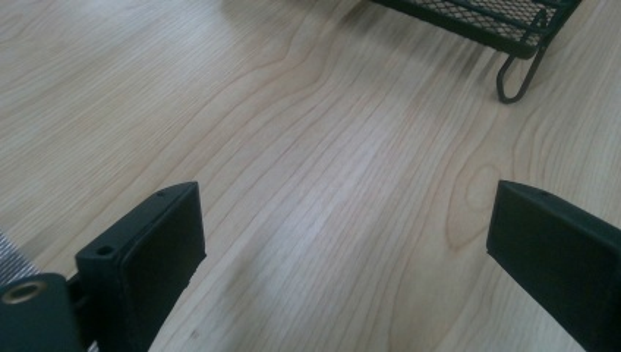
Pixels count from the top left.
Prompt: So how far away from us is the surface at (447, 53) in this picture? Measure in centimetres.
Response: Approximately 18.1 cm

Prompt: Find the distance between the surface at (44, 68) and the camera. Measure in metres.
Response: Approximately 0.181 m

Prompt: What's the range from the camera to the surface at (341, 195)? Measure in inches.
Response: Approximately 5.6 in

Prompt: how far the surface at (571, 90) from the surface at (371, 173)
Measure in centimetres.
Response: Approximately 12.3 cm

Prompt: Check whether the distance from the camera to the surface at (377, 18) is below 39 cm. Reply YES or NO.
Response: YES

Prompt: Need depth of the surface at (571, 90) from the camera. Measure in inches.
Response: Approximately 6.7 in

